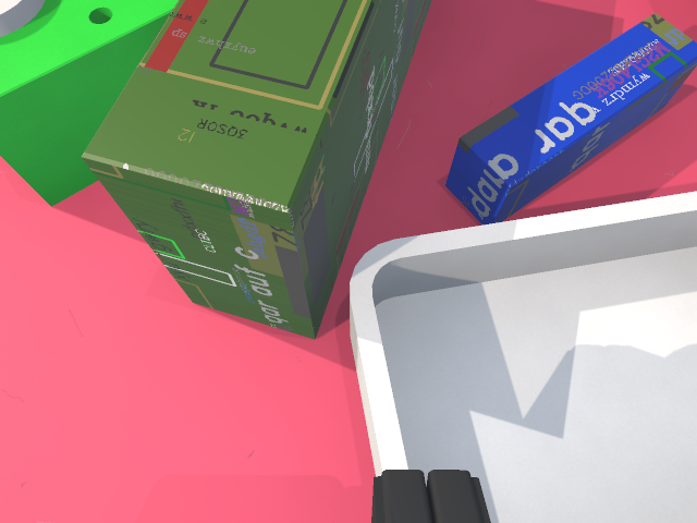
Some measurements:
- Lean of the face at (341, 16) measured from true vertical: 90 deg
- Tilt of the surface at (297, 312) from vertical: 0 deg
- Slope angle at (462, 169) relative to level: 90 deg
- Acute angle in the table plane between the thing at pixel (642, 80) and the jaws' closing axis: 37 deg
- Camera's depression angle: 65 deg
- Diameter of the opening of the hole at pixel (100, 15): 0.008 metres
